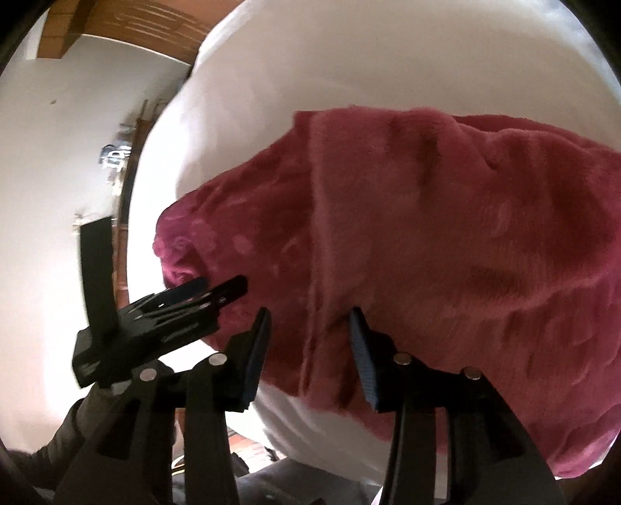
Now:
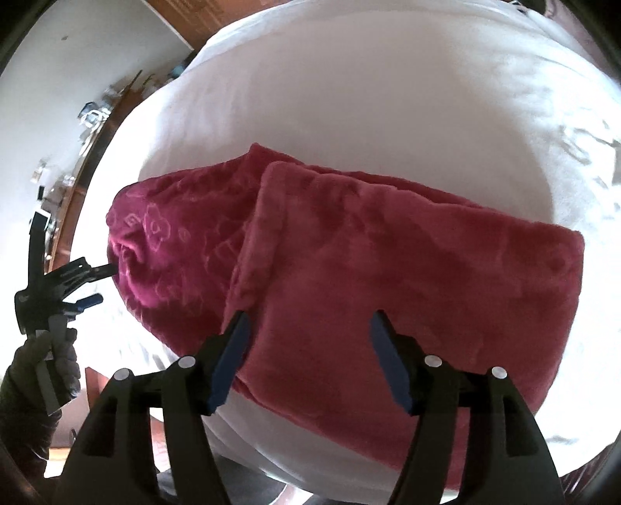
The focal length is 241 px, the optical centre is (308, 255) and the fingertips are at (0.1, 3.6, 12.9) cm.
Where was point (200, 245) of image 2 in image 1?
[263, 251]
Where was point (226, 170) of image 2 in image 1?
[272, 156]
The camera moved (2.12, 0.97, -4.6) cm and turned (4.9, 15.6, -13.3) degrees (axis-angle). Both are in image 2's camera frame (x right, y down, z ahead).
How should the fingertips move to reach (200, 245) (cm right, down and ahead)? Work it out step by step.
Match in image 1: (263, 251)
Lens distortion: too large to triangulate
Estimated depth ≈ 24.3 cm
Right of the camera ≈ -11.8 cm
Down from the camera ≈ -1.1 cm
Offset = (right, down, depth) − fingertips = (-11.8, -1.1, 24.3) − (0.1, 3.6, 12.9) = (-11.9, -4.7, 11.4) cm
Between the fingers? no
